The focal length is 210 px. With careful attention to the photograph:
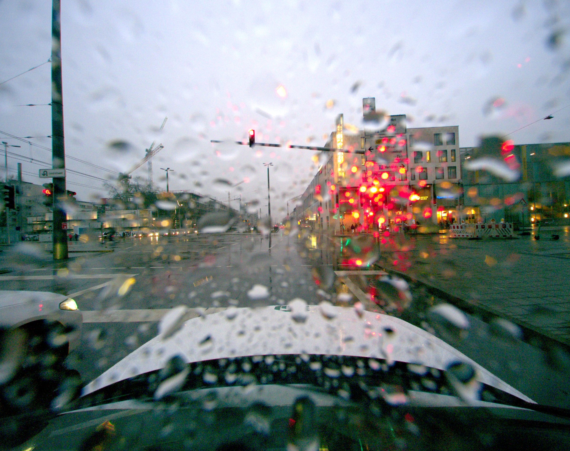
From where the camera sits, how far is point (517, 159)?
47.1m

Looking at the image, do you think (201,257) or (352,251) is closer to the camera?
(201,257)

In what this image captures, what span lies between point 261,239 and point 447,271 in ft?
115

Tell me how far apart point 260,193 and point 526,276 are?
120ft

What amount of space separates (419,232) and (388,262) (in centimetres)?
1890

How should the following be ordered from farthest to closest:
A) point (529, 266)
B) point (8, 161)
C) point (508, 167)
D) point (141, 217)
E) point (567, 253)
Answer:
point (141, 217) > point (508, 167) > point (8, 161) > point (567, 253) > point (529, 266)

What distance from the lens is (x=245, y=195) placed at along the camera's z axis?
38.9 m

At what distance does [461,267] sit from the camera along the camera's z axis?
21.6 feet

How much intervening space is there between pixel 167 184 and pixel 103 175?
130 ft

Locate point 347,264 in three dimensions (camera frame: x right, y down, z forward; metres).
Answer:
(2.16, 1.45, 7.82)

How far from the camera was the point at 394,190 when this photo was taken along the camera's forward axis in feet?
157

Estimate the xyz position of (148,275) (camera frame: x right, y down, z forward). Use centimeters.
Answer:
(-436, 157, 661)

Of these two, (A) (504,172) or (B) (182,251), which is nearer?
(B) (182,251)

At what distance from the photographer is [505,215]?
47.6ft

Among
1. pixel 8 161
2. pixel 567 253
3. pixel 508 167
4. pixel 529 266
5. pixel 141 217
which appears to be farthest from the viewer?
pixel 141 217

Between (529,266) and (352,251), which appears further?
(352,251)

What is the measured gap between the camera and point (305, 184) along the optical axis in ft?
184

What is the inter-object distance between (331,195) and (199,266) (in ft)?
141

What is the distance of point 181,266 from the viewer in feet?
26.1

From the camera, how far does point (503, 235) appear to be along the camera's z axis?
14625 millimetres

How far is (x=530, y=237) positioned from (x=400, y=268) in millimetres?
14728

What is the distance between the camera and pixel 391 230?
26880mm

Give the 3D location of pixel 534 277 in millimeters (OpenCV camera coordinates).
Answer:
(5702, 1227, 4961)
